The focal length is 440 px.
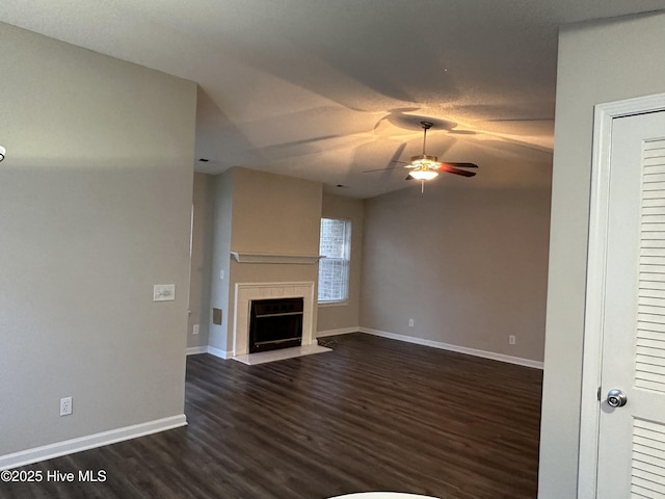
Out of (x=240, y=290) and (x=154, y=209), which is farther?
(x=240, y=290)

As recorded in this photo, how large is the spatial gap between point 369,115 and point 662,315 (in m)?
3.03

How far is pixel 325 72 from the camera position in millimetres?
3236

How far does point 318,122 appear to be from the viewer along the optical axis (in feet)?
14.6

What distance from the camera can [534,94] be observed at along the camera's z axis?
3.27 metres

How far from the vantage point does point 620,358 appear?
2.01m

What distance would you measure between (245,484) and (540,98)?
3453 mm

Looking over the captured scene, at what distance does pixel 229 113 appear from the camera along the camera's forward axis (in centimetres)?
422

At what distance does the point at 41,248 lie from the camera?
2.89 metres

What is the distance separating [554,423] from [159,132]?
3320 millimetres

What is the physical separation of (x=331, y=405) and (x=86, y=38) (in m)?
3.62

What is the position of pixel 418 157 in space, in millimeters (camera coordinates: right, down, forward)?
(892, -957, 4527)

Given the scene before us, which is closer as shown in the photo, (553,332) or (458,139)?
(553,332)

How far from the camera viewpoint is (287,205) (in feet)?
21.9

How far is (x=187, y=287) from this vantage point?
3639mm

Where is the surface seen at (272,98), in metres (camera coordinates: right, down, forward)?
(-0.53, -1.33, 3.84)

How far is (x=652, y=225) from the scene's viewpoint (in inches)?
76.5

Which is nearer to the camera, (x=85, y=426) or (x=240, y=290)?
(x=85, y=426)

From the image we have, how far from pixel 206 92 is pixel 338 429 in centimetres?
309

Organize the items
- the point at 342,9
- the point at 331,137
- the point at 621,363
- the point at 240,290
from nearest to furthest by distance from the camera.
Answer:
the point at 621,363
the point at 342,9
the point at 331,137
the point at 240,290

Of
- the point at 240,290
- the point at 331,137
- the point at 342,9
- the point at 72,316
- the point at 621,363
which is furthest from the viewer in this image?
the point at 240,290

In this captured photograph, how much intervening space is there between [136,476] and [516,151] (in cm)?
501

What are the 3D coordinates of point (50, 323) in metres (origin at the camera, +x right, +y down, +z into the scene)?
(-1.90, 0.50, 2.94)
